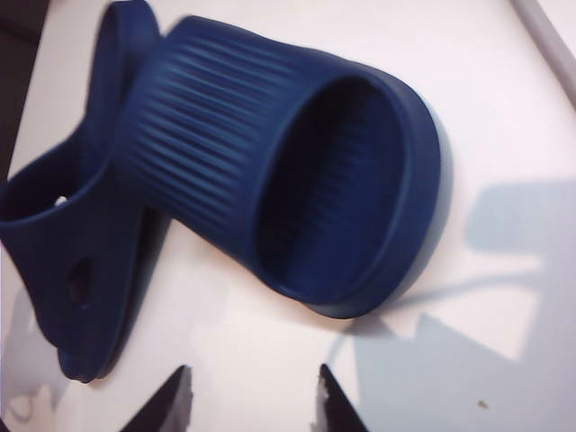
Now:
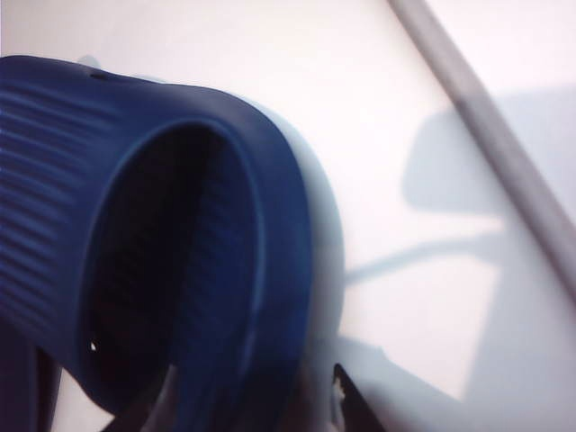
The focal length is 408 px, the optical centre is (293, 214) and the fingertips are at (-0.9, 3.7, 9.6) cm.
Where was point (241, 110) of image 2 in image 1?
[389, 77]
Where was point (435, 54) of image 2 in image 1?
[556, 55]
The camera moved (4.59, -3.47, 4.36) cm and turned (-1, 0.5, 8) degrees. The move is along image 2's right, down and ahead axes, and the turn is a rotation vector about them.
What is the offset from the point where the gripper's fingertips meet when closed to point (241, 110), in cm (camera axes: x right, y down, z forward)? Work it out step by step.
In image 1: (389, 77)
Lens distortion: small
Without the rotation = (389, 77) rotated by (1, -0.5, -8) degrees = (365, 57)
Disparity in x = 365 - 241 = 124 px
Pixels from centre = 365 - 293 = 72 px
Depth = (focal length · move right - pixels from centre · move ahead) / disparity = (408 · 4.59 - 72 · 4.36) / 124 = (1872.72 - 313.92) / 124 = 1558.8 / 124 = 12.6 cm
Right of the camera = (x - centre x) · depth / focal length = (241 - 293) · 12.6 / 408 = -1.6 cm
Down from the camera = (y - centre y) · depth / focal length = (110 - 214) · 12.6 / 408 = -3.2 cm
Offset = (right, down, depth) - fingertips = (-1.6, -3.2, 12.6) - (-0.9, 3.7, 9.6) = (-0.7, -6.9, 3.0) cm
Is that point where the fingertips would close? no
